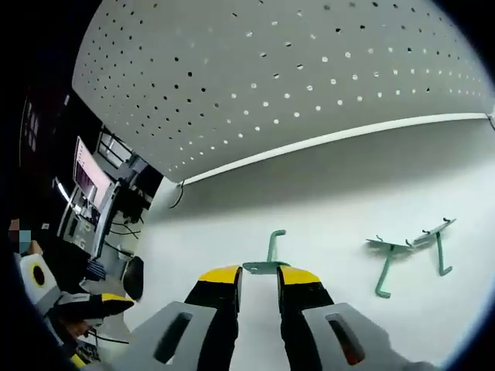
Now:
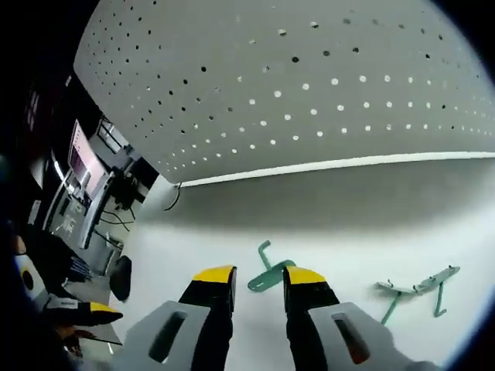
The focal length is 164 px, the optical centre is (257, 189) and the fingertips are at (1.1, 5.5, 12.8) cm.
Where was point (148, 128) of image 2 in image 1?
[148, 133]
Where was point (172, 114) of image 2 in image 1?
[167, 116]
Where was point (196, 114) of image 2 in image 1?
[188, 113]
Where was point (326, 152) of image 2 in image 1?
[326, 125]
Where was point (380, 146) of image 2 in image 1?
[374, 114]
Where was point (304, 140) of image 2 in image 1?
[303, 116]
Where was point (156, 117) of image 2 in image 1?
[154, 121]
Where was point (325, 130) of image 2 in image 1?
[321, 104]
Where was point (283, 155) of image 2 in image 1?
[284, 135]
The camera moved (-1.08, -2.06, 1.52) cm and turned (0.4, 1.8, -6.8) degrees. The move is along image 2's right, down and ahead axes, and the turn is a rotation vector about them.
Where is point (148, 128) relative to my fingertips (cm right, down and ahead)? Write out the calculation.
Match in image 1: (148, 133)
Lens distortion: too large to triangulate
Depth ~ 18.8 cm
Right of the camera ~ -15.8 cm
Down from the camera ~ -8.9 cm
From the fingertips = (right, down, depth) - fingertips = (-15.8, -8.9, 18.8) - (1.1, 5.5, 12.8) = (-16.9, -14.4, 6.0) cm
Between the fingers? no
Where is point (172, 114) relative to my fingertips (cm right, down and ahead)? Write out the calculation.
Match in image 1: (167, 116)
Lens distortion: too large to triangulate
Depth ~ 16.2 cm
Right of the camera ~ -10.2 cm
Down from the camera ~ -9.1 cm
From the fingertips = (right, down, depth) - fingertips = (-10.2, -9.1, 16.2) - (1.1, 5.5, 12.8) = (-11.3, -14.6, 3.4) cm
Between the fingers? no
